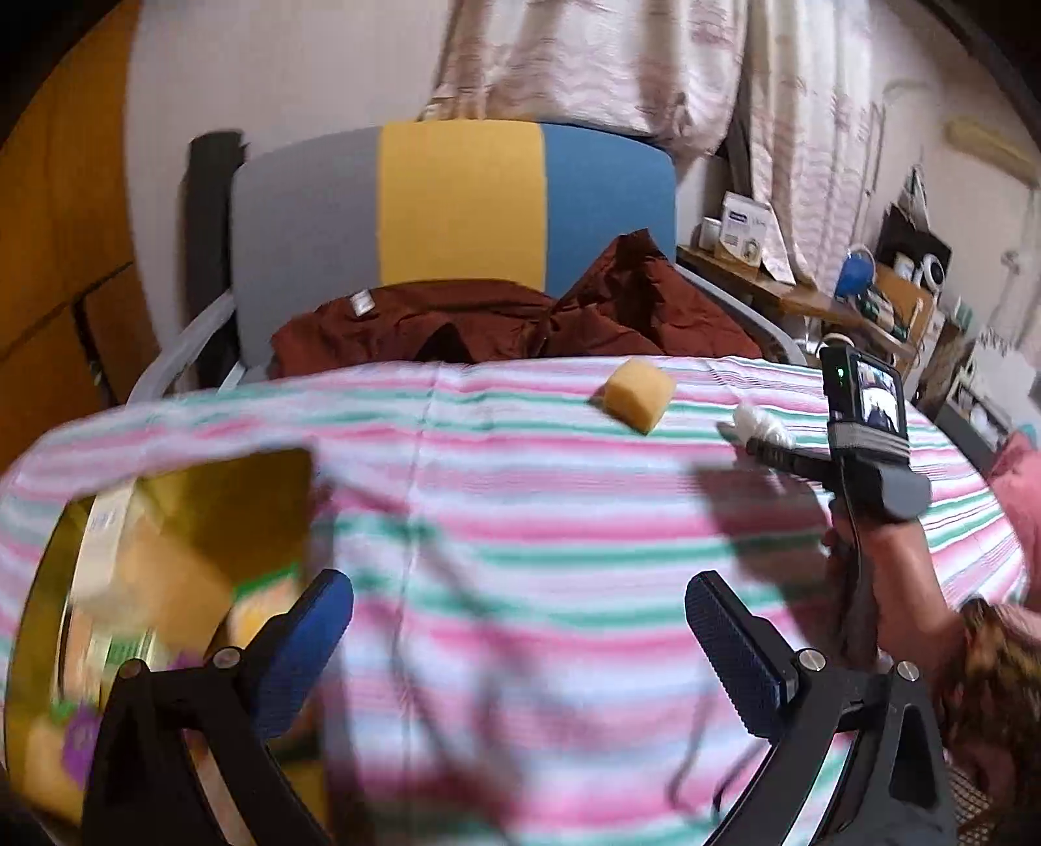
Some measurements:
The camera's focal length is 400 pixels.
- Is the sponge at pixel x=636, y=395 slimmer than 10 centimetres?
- yes
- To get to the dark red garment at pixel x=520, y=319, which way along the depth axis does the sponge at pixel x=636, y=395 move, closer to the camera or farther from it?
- farther
